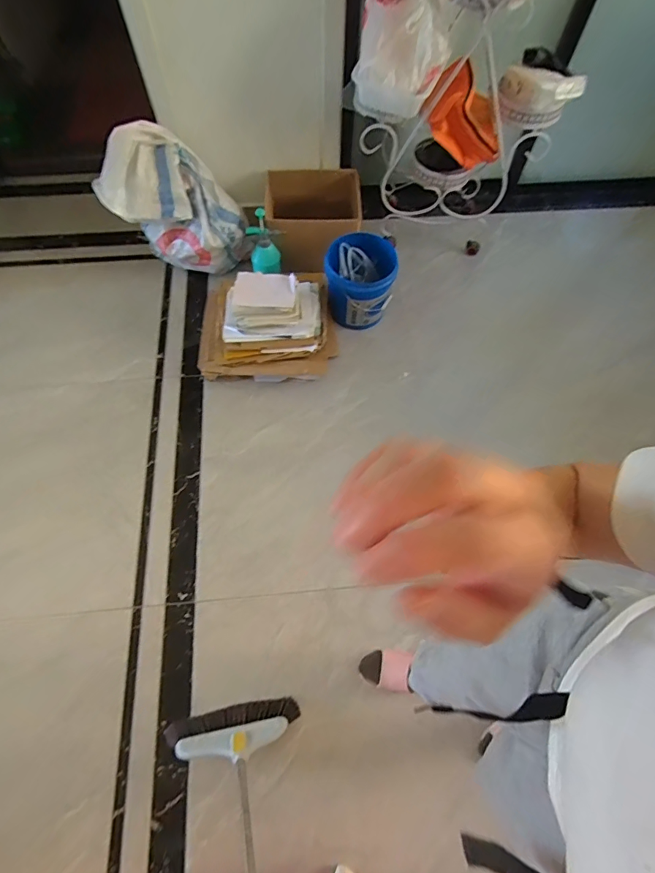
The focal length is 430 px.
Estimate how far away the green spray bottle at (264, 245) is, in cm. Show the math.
Opposite edges: (257, 207), (267, 274)
Physical size ≈ 25.7 cm
Size in the image = √((267 - 257)² + (274 - 207)²) = 68 px
Depth = focal length · physical size / size in the image = 430 · 25.7 / 68 = 162.5 cm
